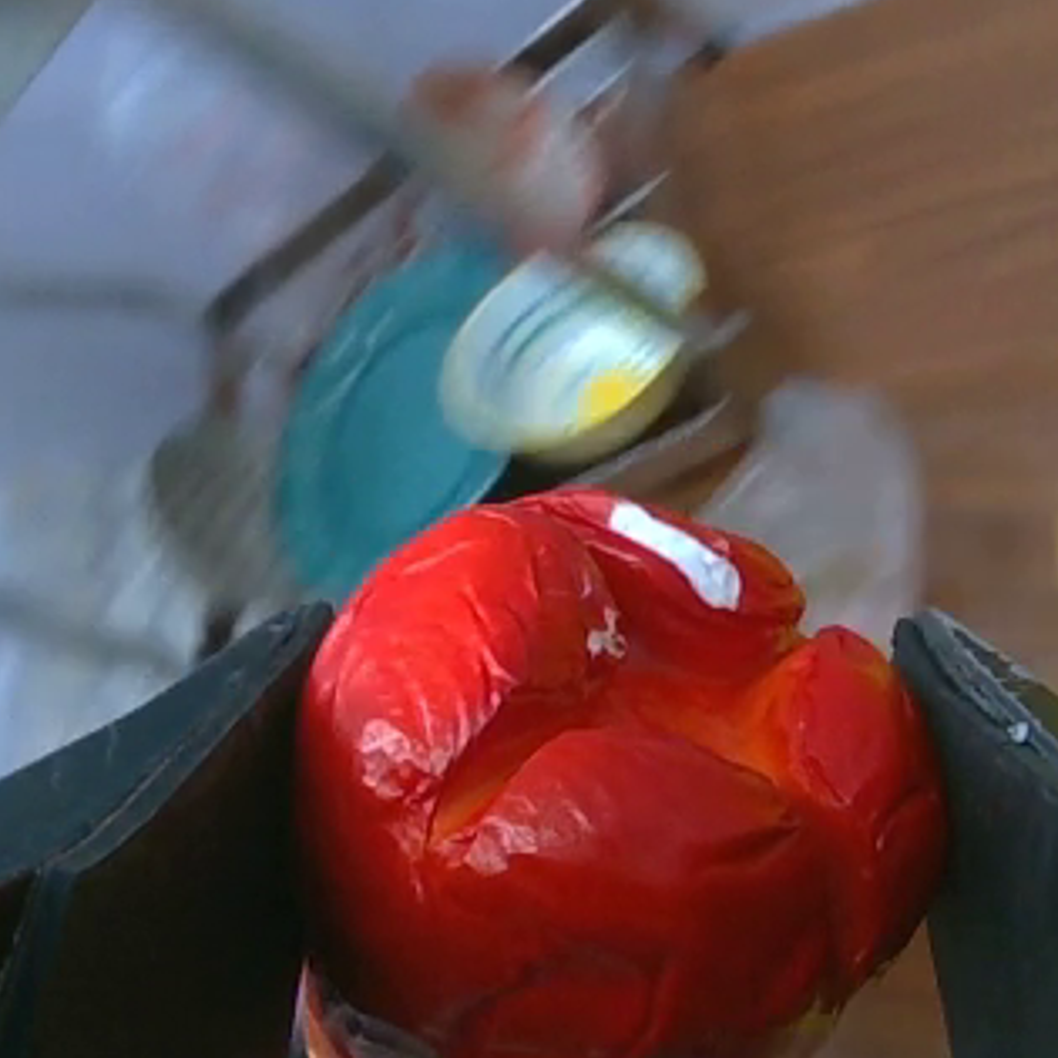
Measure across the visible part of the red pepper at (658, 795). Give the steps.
True size: about 5.3 cm
Edge pixels: (304, 847), (929, 756)
Size in pixels = sqrt((929 - 304)^2 + (847 - 756)^2) = 632 px
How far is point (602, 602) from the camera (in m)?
0.112
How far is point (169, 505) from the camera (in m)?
0.718
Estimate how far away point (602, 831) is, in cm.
9.8
